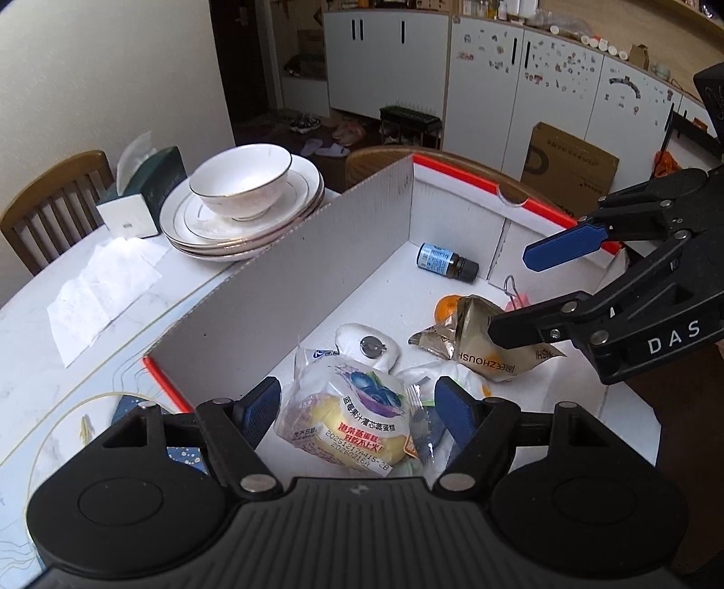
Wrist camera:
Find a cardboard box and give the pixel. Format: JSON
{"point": [316, 253]}
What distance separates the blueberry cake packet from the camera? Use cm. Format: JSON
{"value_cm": 13.7}
